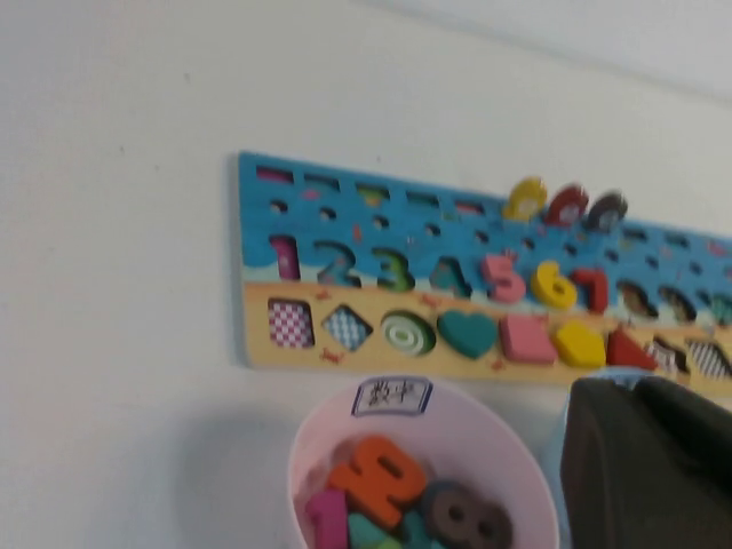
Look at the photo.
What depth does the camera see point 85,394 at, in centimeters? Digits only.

30.3

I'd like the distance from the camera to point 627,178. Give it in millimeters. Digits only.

572

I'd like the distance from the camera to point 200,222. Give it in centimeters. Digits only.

39.0

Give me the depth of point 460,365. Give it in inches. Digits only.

14.9

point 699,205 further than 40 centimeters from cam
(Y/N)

Y.

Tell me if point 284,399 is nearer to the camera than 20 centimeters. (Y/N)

N.

